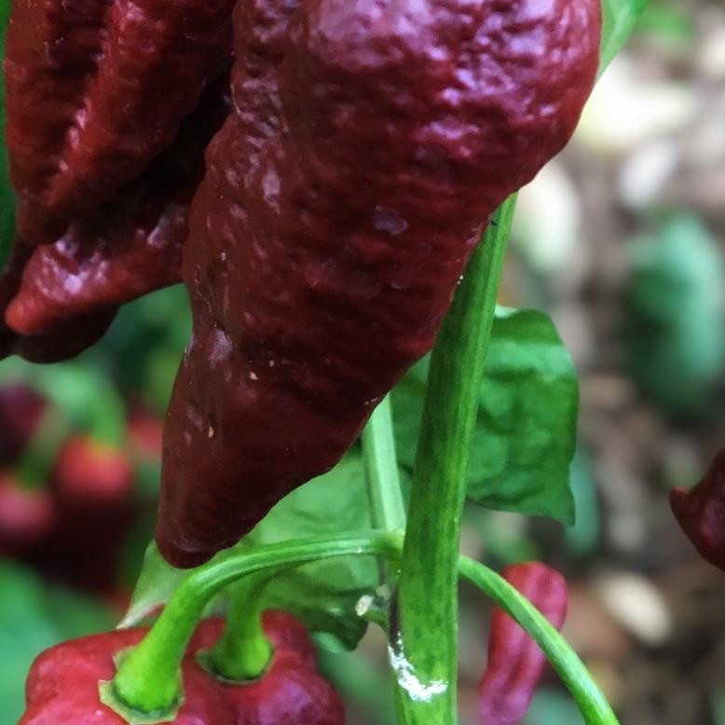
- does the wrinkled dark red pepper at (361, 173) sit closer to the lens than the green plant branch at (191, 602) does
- yes
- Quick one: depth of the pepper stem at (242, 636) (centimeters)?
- about 22.7 centimeters
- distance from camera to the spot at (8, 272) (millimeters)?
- about 228 millimeters
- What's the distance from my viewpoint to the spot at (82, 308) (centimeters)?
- about 22.0 centimeters
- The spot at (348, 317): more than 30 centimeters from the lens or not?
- no
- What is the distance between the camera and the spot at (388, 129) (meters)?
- about 0.172 meters
